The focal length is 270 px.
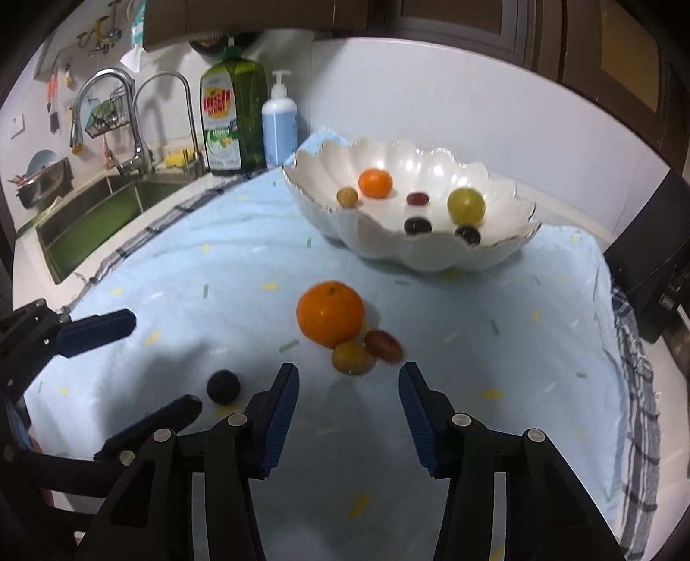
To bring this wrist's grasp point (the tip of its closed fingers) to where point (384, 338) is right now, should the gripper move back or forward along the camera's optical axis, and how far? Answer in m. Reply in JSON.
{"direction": "forward", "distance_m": 0.044}

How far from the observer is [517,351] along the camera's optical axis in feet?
0.59

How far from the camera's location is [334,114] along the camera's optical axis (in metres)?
0.38

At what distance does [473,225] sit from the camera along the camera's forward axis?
0.28m

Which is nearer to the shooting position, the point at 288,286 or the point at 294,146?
the point at 288,286

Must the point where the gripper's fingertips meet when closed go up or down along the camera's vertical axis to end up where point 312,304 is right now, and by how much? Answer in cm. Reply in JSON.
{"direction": "up", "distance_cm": 3.2}

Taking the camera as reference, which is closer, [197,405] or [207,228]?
[197,405]

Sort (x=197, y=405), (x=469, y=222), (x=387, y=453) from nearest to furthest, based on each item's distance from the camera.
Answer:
(x=197, y=405) → (x=387, y=453) → (x=469, y=222)

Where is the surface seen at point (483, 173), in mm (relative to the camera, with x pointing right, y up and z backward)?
(190, 174, -312)

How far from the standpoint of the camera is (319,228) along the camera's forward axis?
233mm

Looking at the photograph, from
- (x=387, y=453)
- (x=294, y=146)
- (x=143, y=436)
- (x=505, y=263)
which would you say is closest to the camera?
(x=143, y=436)

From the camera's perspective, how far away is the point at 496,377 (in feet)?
0.54

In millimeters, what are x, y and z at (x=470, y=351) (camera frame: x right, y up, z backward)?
(91, -41, -180)

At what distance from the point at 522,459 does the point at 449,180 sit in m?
0.37

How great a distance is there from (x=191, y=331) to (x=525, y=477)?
217 millimetres

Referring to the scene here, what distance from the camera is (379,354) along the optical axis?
0.557 feet

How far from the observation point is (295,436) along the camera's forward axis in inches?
5.31

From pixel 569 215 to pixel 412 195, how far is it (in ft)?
0.93

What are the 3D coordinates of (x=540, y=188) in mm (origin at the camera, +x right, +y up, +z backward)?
(309, 175, -322)

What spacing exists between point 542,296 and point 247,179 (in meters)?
0.43

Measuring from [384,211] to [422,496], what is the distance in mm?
290

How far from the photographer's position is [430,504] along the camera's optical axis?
0.351ft

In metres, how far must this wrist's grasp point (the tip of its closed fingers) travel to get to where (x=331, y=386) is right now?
0.04

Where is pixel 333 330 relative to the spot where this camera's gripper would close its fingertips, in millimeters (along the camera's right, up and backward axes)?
(-11, 16, -34)

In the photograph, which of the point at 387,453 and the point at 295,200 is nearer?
the point at 387,453

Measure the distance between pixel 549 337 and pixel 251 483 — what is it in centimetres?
25.8

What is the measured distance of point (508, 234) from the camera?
0.767 feet
